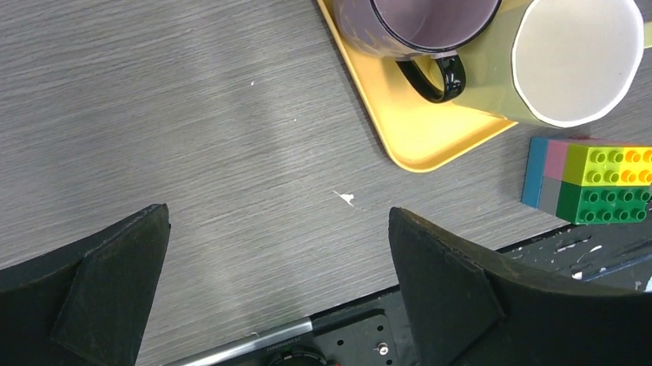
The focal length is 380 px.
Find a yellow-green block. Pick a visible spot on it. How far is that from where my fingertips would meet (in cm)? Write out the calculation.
Where the fingertips would meet: pixel (277, 211), depth ≈ 14.9 cm
Yellow-green block: pixel (591, 161), depth ≈ 29.0 cm
Forward = object depth − fingertip depth = 29.0 − 14.9 = 14.1 cm
Right of the fingertips ≈ 24.4 cm
Down from the fingertips ≈ -2.1 cm
Distance = √(forward² + right² + down²) = √(14.1² + 24.4² + (-2.1)²) = 28.3 cm
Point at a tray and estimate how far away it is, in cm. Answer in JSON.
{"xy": [423, 142], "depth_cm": 32.7}
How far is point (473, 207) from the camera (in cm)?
35.0
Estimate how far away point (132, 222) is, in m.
0.118
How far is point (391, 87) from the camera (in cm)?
31.3
